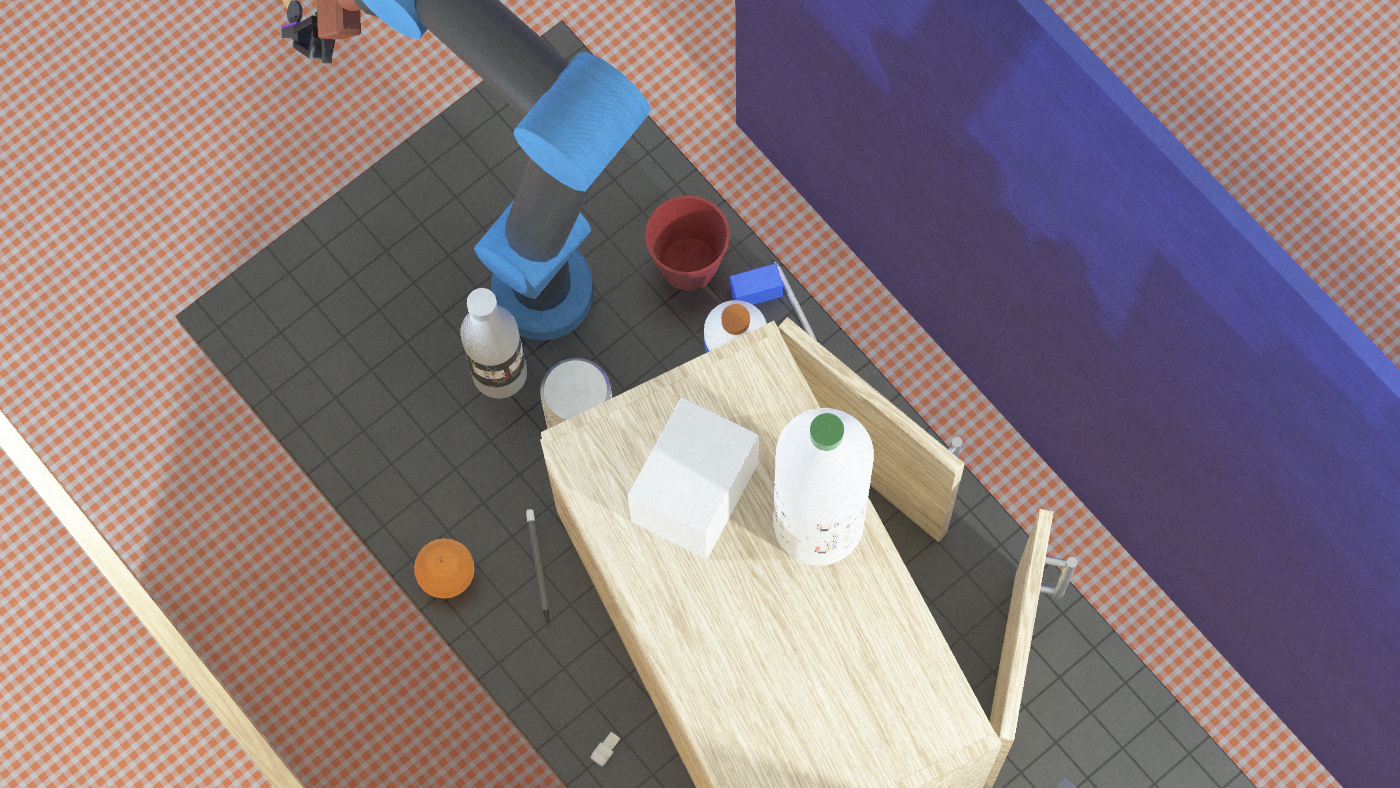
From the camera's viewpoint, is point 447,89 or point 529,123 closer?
point 529,123

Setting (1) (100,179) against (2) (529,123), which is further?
(1) (100,179)

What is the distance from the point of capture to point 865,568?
9.352 ft

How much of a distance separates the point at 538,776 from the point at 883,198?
86.6 centimetres

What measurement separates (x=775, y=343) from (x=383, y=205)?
567mm

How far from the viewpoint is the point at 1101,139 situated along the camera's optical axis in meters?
2.972

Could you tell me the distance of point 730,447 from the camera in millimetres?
2787

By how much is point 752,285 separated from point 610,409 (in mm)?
343

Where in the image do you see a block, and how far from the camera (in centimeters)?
[757,285], 318.4 centimeters

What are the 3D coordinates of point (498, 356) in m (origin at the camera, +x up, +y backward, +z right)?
(0.039, -3.059, -0.209)

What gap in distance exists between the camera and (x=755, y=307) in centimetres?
311.7

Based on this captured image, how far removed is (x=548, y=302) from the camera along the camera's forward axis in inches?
124.49

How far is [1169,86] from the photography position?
13.382 ft

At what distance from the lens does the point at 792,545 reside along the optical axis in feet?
9.228

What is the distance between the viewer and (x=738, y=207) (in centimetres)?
403.4

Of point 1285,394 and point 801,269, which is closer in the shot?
point 1285,394

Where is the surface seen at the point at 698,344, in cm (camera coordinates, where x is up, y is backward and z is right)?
(5.4, -320.6, -0.2)

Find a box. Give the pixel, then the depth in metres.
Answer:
[694, 477], 2.779 metres

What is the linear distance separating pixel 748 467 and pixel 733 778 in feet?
0.973
